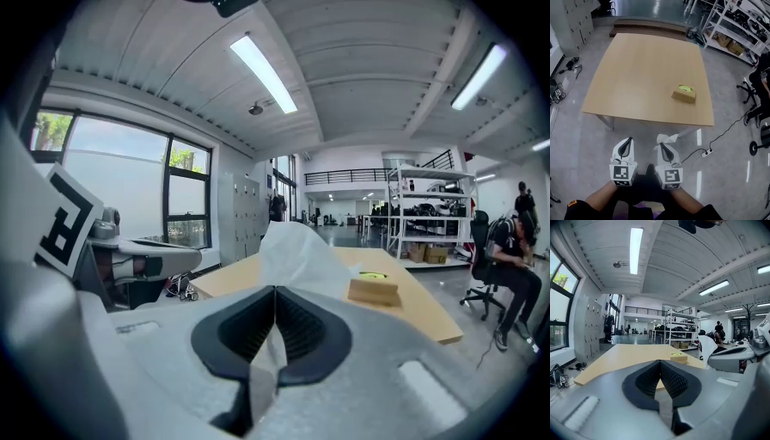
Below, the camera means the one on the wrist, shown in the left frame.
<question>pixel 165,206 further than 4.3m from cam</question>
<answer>No.</answer>
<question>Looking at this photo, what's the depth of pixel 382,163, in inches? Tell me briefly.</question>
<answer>The distance from the camera to pixel 382,163 is 141.0in.</answer>
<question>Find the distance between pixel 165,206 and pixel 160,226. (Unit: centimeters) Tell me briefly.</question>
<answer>The 3D distance between pixel 165,206 and pixel 160,226 comes to 33.0cm.</answer>
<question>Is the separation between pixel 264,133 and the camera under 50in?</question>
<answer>No.</answer>
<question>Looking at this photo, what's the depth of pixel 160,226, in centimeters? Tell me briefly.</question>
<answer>Pixel 160,226 appears at a camera distance of 168.5cm.</answer>
